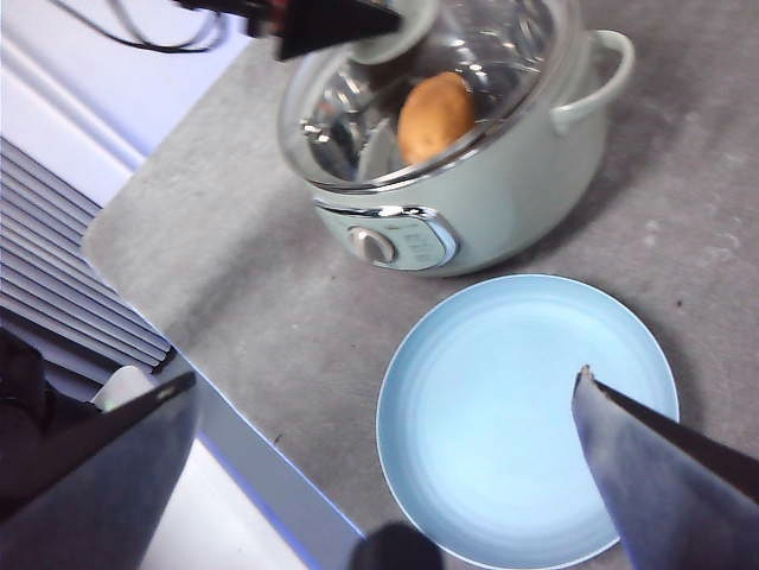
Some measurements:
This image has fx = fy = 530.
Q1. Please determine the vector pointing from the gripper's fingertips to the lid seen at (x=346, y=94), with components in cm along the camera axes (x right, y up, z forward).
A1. (-3.7, 19.2, 33.7)

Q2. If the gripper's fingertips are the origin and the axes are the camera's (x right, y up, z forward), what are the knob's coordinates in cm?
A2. (-1.4, 5.5, 26.5)

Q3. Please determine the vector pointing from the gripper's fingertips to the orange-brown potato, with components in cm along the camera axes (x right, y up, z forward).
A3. (4.0, 16.4, 28.6)

